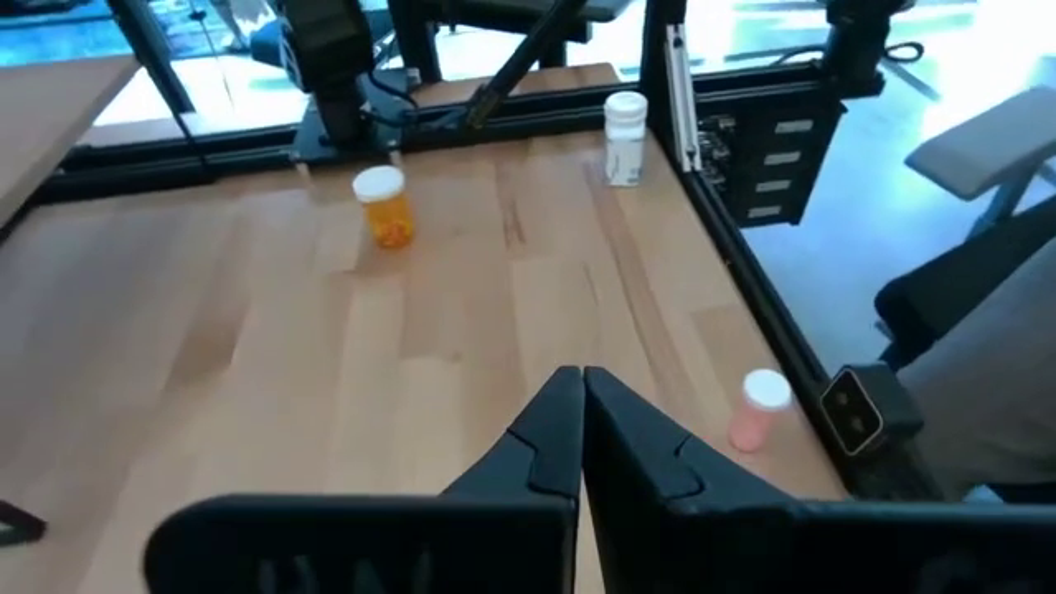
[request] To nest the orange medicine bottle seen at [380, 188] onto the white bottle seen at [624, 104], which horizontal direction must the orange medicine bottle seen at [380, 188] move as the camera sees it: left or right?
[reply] right
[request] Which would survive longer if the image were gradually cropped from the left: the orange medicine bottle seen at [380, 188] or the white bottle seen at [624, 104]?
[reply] the white bottle
